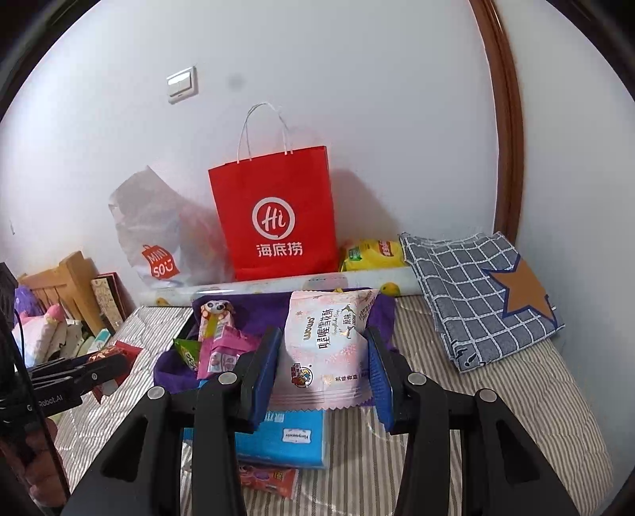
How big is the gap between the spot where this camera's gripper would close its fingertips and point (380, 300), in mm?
289

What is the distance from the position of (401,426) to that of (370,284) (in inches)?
14.96

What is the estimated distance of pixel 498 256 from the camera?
419 mm

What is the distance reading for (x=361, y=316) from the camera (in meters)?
0.12

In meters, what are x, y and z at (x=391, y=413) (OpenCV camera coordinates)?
(0.021, 0.044, 0.064)

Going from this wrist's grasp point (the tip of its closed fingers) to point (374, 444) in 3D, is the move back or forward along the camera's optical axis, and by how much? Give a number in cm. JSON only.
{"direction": "forward", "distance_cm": 8.9}

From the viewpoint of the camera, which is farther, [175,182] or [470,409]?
[175,182]

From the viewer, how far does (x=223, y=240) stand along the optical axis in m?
0.55

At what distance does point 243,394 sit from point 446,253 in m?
0.48

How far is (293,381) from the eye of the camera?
9.9 centimetres

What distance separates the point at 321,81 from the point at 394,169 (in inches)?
10.30

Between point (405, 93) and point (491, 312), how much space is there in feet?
1.58

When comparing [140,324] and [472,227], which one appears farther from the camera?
[472,227]

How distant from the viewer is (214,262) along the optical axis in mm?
507

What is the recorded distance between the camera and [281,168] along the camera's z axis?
39.3cm

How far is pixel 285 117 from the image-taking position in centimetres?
45.7

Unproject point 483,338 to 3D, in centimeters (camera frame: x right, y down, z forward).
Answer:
(23.7, 9.9, 29.3)

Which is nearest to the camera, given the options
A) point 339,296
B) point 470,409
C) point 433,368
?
point 470,409

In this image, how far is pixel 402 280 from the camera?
0.44m

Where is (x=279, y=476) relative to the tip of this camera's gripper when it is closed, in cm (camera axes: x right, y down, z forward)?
(-4.6, 17.4, 5.3)

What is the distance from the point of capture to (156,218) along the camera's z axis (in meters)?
0.40

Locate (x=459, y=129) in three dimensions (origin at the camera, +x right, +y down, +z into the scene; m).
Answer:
(0.327, -0.335, 0.445)

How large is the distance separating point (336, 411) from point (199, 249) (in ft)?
1.35

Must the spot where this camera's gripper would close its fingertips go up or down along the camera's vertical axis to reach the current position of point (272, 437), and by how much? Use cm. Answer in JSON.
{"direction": "down", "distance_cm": 11.9}

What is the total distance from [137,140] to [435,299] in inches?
31.59

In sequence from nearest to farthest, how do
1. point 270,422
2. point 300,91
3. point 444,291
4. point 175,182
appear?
point 270,422
point 444,291
point 300,91
point 175,182

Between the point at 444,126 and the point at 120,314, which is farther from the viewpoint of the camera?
the point at 120,314
